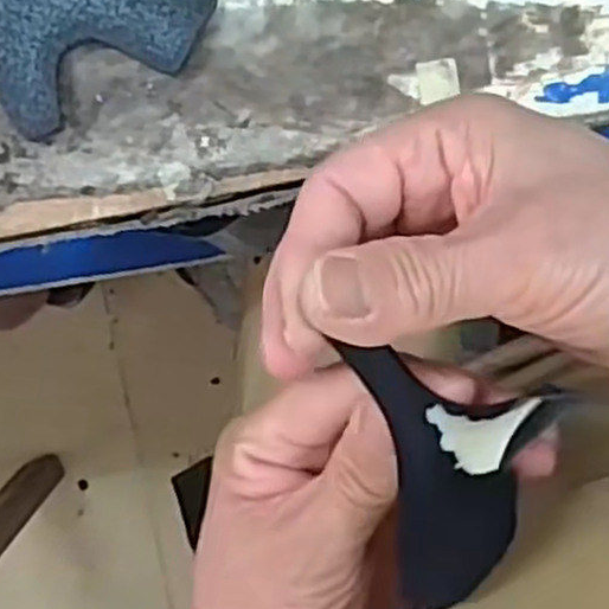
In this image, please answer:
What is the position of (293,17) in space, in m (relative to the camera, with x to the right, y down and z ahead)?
(-0.003, -0.092, 0.281)

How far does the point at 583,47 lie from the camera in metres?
0.272

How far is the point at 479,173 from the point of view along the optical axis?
0.696ft

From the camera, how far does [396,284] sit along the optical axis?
20.1 cm

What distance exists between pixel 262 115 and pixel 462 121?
3.52 inches

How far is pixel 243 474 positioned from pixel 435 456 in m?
0.071

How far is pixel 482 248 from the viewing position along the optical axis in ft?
0.644

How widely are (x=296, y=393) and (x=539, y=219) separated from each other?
94 millimetres

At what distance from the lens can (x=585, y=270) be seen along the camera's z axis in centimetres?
19.3

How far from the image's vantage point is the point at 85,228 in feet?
0.987

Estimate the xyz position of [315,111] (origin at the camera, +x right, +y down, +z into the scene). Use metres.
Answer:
(0.004, -0.062, 0.284)

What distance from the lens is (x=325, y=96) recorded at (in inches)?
11.15

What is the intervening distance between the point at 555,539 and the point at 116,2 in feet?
0.655

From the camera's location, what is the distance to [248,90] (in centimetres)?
28.5

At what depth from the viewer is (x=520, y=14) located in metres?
0.273

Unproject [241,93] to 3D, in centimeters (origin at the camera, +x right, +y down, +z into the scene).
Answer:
(-2.0, -6.8, 28.5)
